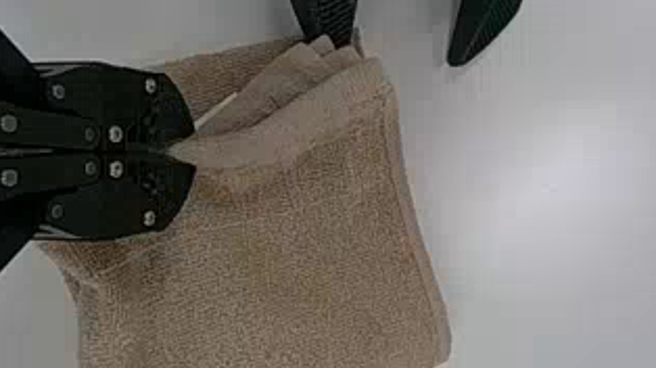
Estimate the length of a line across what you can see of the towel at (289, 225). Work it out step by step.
Physical span ~ 17.4 cm
Edge pixels: (65, 278), (411, 197)
Span in the image = sqrt((411 - 65)**2 + (278 - 197)**2) = 355 px
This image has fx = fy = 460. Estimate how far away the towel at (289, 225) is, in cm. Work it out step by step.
Depth = focal length * physical span / span in the image = 460 * 17.4 / 355 = 22.5 cm
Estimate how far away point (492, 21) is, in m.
0.28
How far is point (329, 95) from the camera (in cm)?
22.6
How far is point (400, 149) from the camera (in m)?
0.25
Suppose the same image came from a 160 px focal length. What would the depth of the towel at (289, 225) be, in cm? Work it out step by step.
Depth = focal length * physical span / span in the image = 160 * 17.4 / 355 = 7.8 cm
